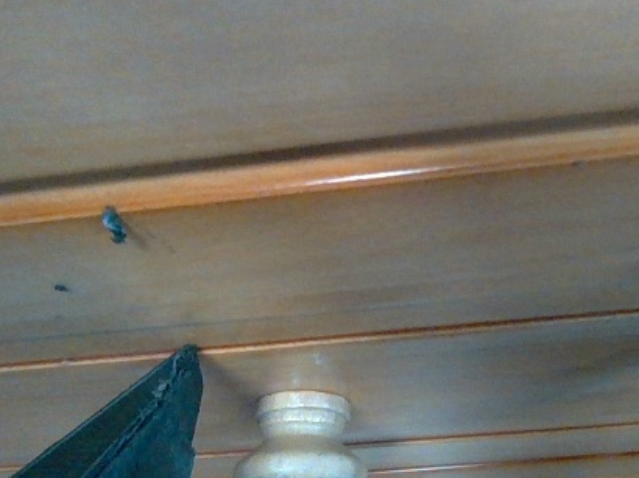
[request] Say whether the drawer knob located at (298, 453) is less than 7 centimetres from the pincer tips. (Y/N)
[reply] Y
